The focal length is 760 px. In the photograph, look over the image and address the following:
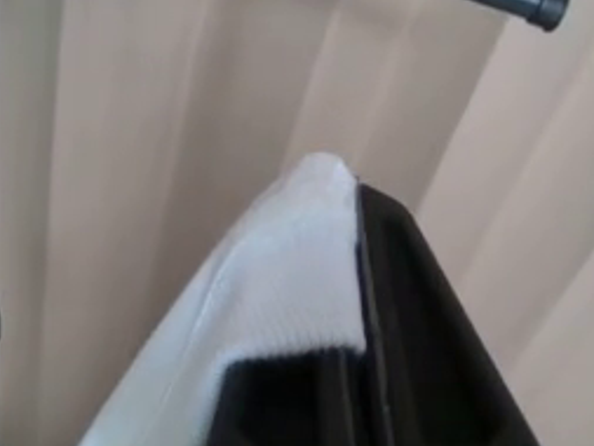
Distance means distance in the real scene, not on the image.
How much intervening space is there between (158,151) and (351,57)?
0.254 meters

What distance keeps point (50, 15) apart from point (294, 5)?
23.1 centimetres

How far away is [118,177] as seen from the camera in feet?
2.810

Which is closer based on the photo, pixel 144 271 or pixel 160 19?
pixel 160 19

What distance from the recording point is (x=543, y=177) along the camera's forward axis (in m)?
0.767

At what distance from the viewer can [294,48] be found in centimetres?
72.8

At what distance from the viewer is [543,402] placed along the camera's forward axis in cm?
98.7

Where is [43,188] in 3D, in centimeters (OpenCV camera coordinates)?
(-28.5, -3.7, 85.4)

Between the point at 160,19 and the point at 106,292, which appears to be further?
the point at 106,292

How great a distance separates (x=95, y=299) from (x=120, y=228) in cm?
12.6

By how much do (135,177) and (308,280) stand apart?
2.603 ft

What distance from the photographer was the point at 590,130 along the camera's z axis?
28.57 inches

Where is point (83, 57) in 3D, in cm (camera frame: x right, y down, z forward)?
(-20.8, -16.0, 74.3)

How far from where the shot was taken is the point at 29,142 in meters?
0.823

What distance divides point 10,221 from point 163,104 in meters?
0.256

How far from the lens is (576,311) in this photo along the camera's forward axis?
0.876m

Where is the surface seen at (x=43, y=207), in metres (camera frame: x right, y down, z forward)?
(-0.291, -0.017, 0.873)

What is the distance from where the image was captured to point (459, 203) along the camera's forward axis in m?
0.806

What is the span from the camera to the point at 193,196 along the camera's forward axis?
0.879m

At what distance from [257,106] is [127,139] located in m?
0.151
